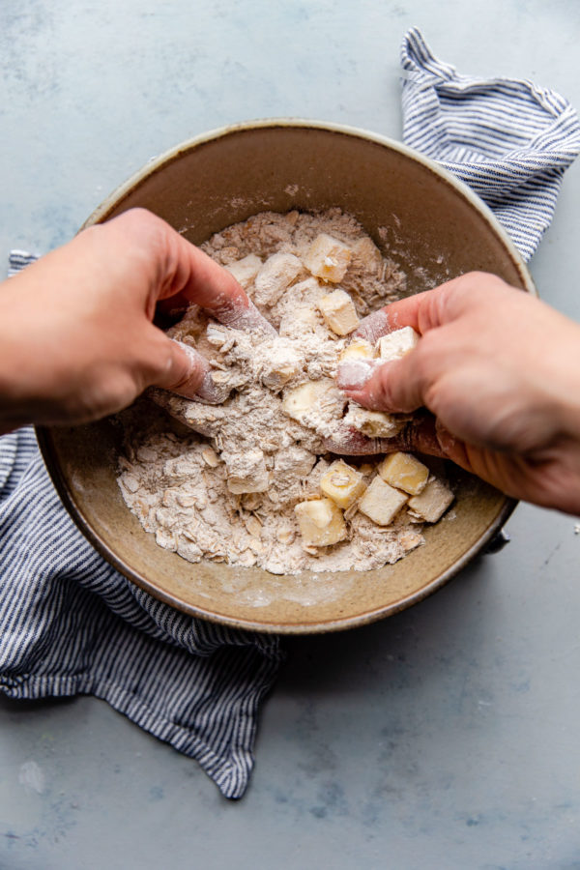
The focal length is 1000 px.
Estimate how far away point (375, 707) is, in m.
0.622
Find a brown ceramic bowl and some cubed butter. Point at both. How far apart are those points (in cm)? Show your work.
Brown ceramic bowl: at (425, 255), depth ≈ 56.5 cm
Cubed butter: at (320, 522), depth ≈ 53.9 cm
Difference in the image plane ≈ 16.0 cm
Depth difference = 56.5 - 53.9 = 2.6 cm
Total distance = √(difference in the image plane² + depth difference²) = √(16.0² + 2.6²) = 16.2 cm
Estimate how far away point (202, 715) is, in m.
0.617
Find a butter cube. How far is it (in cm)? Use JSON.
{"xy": [372, 421], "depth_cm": 52.1}
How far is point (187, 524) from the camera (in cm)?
54.9
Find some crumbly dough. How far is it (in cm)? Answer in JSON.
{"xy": [254, 426], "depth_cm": 53.9}
